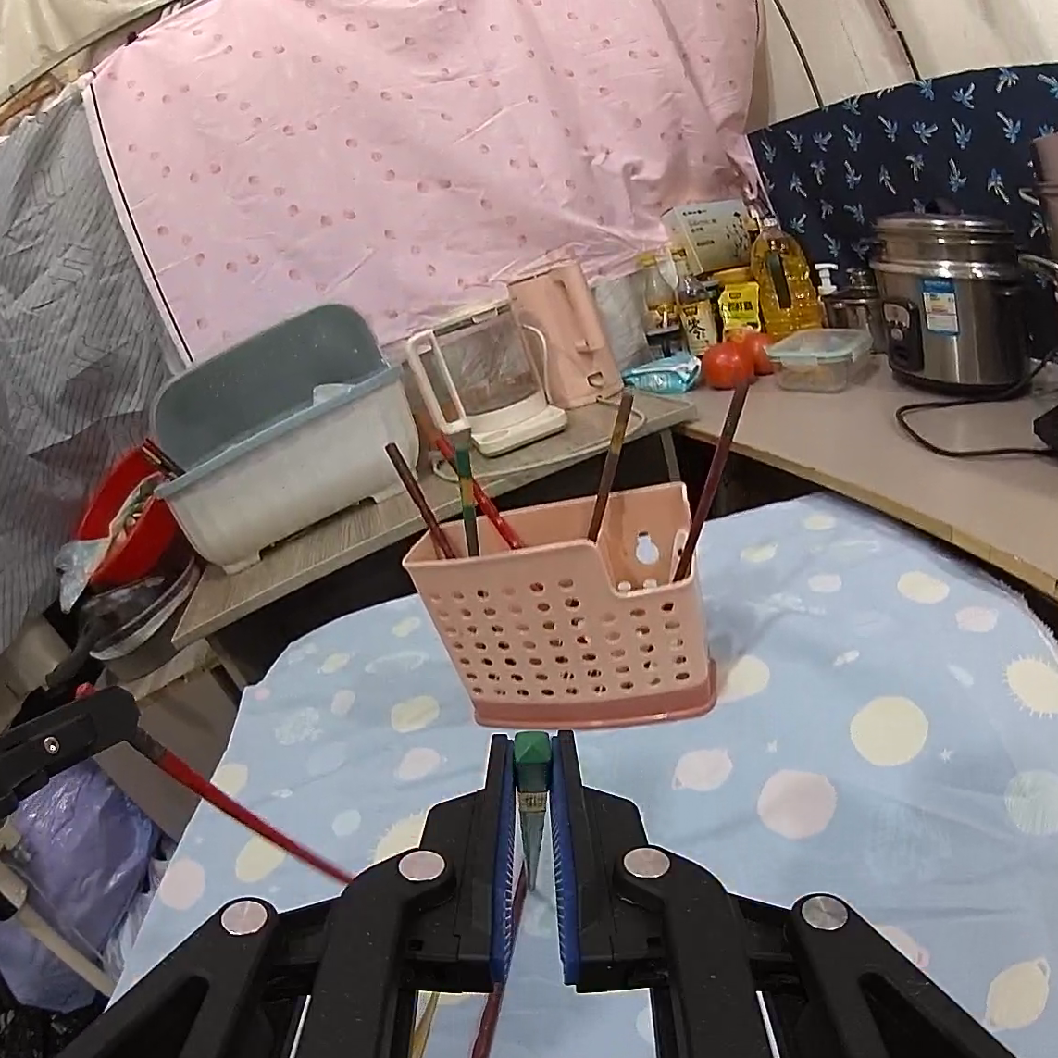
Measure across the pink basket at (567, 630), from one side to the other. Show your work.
Real span ≈ 16.0 cm
Edge pixels: (541, 506), (578, 728)
Apparent span = √((578 − 541)² + (728 − 506)²) = 225 px
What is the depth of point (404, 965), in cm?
6.0
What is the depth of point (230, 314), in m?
0.819
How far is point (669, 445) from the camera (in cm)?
82.4
